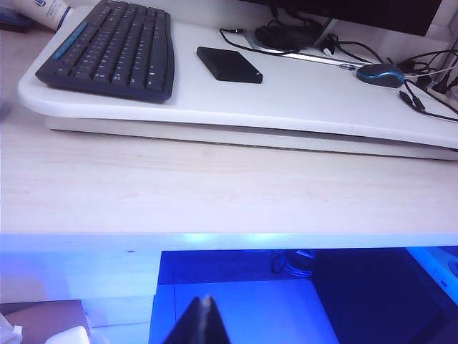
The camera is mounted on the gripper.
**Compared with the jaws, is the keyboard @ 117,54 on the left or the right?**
Left.

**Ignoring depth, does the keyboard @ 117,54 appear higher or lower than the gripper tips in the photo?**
In the photo, the keyboard @ 117,54 appears higher than the gripper tips.

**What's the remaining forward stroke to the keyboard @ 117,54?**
389 millimeters or so.

